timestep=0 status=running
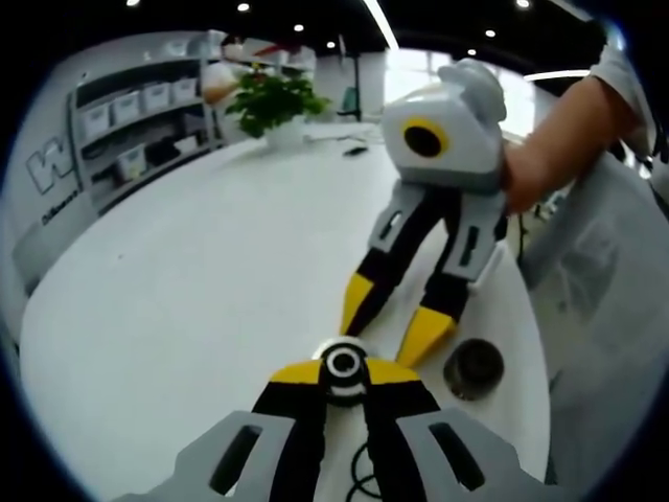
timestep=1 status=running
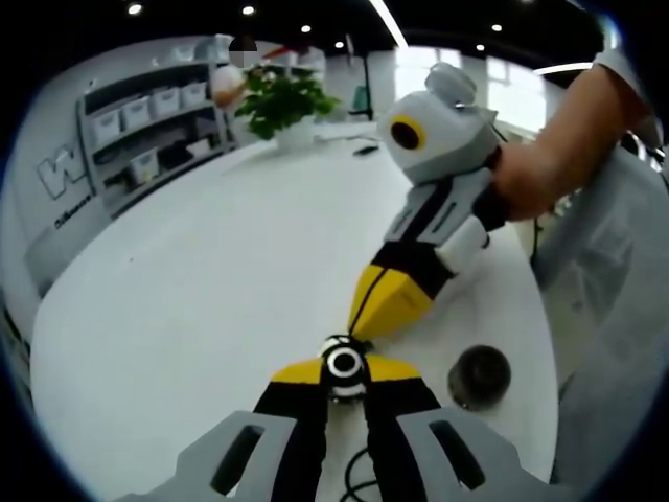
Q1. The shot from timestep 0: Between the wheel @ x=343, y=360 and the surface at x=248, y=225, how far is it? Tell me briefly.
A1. It's about 240 mm.

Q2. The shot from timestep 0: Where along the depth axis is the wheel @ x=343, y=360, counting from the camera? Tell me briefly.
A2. Roughly 123 mm.

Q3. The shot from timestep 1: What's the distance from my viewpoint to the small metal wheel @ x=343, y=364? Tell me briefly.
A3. It's roughly 122 mm from the lens.

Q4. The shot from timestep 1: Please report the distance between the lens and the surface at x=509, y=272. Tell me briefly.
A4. About 185 mm.

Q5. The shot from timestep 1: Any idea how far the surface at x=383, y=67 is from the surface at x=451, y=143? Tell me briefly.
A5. roughly 5272 mm

